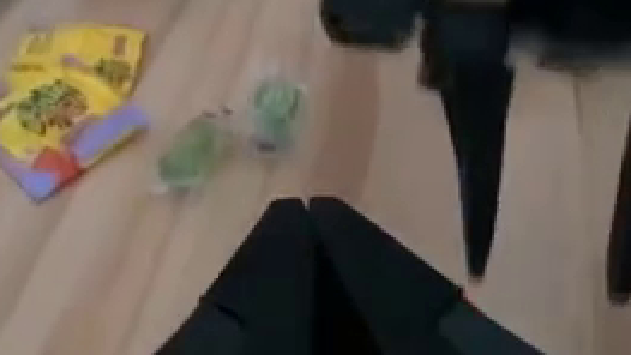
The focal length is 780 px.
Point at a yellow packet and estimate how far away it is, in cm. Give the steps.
Position in the image: (99, 49)
Endpoints: (16, 55), (141, 63)
Size in pixels = √((141 − 16)² + (63 − 55)²) = 125 px
Actual size ≈ 7.7 cm
Depth = focal length × actual size ÷ size in pixels = 780 × 7.7 ÷ 125 = 48.0 cm
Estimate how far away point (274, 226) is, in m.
0.096
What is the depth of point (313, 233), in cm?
9.3
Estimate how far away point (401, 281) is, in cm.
7.9
